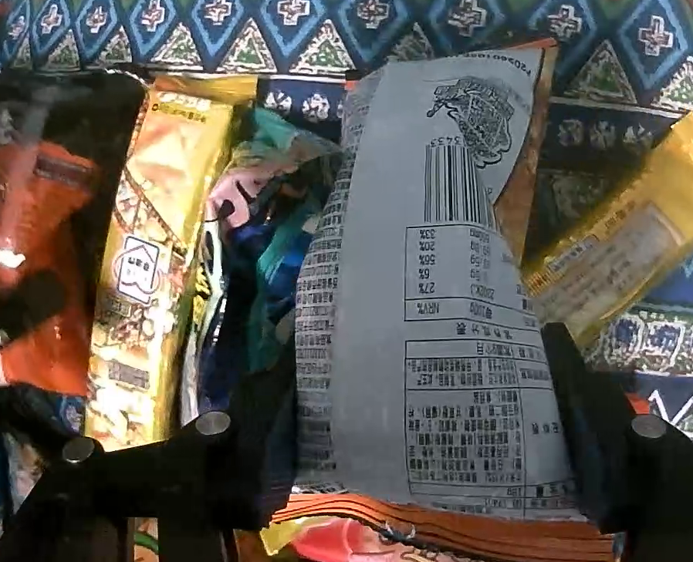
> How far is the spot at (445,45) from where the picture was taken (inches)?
approx. 6.2 inches
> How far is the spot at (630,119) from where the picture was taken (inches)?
approx. 5.7 inches
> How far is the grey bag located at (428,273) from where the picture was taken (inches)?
approx. 3.8 inches
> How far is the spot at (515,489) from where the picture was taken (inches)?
approx. 3.2 inches
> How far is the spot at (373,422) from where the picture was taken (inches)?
approx. 3.6 inches
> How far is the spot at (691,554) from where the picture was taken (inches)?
approx. 1.8 inches
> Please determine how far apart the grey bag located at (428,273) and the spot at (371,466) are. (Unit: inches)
approx. 1.6 inches
